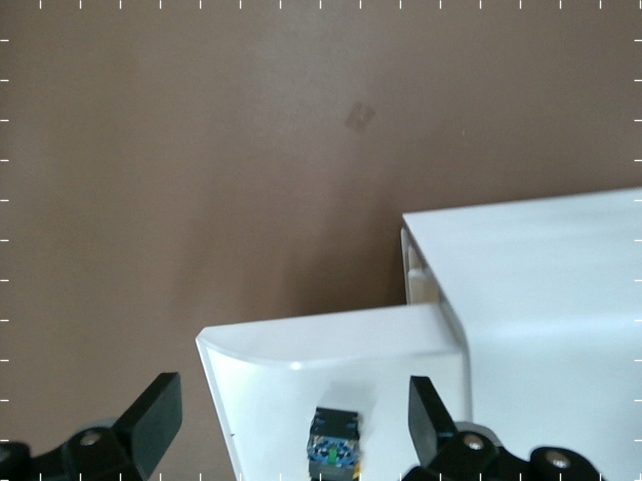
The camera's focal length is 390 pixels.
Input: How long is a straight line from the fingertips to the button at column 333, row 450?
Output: about 14.2cm
